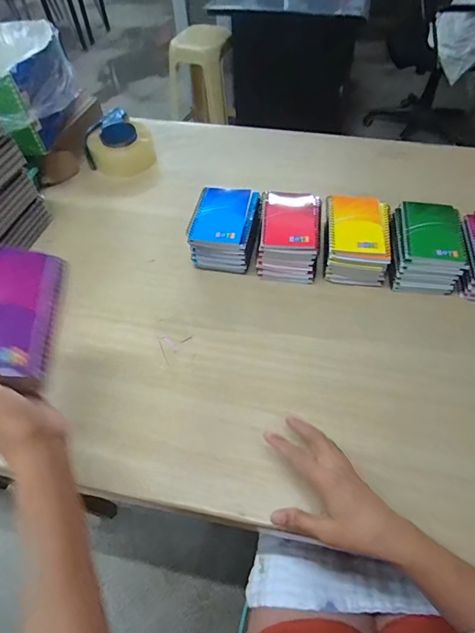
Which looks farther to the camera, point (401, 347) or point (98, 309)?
point (98, 309)

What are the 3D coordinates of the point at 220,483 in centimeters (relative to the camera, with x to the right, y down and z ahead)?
(-2.0, 19.8, 46.0)

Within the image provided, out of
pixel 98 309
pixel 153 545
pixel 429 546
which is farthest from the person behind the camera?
pixel 153 545

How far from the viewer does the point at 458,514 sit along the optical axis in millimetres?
430

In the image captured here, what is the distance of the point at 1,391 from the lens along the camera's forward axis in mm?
311

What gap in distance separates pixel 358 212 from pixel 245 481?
44.2cm

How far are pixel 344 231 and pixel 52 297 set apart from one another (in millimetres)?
425

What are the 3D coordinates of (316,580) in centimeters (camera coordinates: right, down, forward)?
(10.7, 35.6, 51.8)

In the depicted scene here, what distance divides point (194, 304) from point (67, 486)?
34.4cm

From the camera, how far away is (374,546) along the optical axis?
34.5 cm

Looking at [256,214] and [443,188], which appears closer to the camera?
[256,214]

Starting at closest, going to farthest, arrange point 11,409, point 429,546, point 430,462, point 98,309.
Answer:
1. point 11,409
2. point 429,546
3. point 430,462
4. point 98,309

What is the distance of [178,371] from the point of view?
0.550 meters

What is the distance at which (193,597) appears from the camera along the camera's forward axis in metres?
1.120

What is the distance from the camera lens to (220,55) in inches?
87.17

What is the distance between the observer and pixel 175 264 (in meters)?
0.683

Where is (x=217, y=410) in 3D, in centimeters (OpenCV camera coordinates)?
(-2.6, 12.4, 51.0)

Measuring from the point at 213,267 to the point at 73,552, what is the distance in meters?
0.448

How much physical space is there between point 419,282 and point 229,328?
0.307 metres

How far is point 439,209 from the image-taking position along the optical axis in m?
0.646

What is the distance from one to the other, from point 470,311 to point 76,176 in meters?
0.820

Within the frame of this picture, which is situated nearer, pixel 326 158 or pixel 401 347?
pixel 401 347

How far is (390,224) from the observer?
63.7 centimetres
